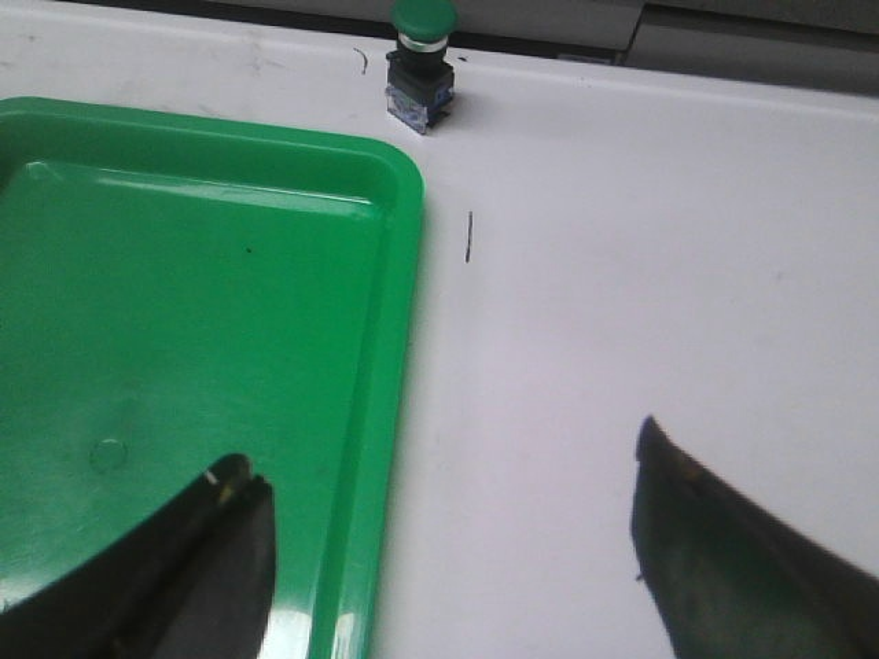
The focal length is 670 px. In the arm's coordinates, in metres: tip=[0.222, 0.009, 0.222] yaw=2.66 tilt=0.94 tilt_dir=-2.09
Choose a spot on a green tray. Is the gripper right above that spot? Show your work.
Green tray: pixel (209, 273)
Spot straight below the gripper: (427, 654)
Gap right in the image ≈ -0.120 m
Gap up in the image ≈ 0.186 m
Image right, in the arm's axes = (cos(yaw), sin(yaw)) = (cos(2.66), sin(2.66)) = (-0.886, 0.463)
Image up, in the arm's axes = (-sin(yaw), cos(yaw)) = (-0.463, -0.886)
Move = gap right * image right + gap up * image up = -0.120 * (-0.886, 0.463) + 0.186 * (-0.463, -0.886) = (0.020, -0.220) m
Target = tip + move = (0.222, 0.009) + (0.020, -0.220) = (0.242, -0.211) m
Length of the move = sqrt(0.020^2 + (-0.220)^2) = 0.221 m
Lined up (within 0.02 m)? 0.221 >= 0.02, so no
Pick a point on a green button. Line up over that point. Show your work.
Green button: pixel (426, 26)
Spot straight below the gripper: (427, 654)
Gap right in the image ≈ -0.002 m
Gap up in the image ≈ 0.310 m
Image right, in the arm's axes = (cos(yaw), sin(yaw)) = (cos(2.66), sin(2.66)) = (-0.886, 0.463)
Image up, in the arm's axes = (-sin(yaw), cos(yaw)) = (-0.463, -0.886)
Move = gap right * image right + gap up * image up = -0.002 * (-0.886, 0.463) + 0.310 * (-0.463, -0.886) = (-0.142, -0.276) m
Target = tip + move = (0.222, 0.009) + (-0.142, -0.276) = (0.080, -0.267) m
Length of the move = sqrt((-0.142)^2 + (-0.276)^2) = 0.310 m
Lined up to begin with (within 0.02 m)? 0.310 >= 0.02, so no
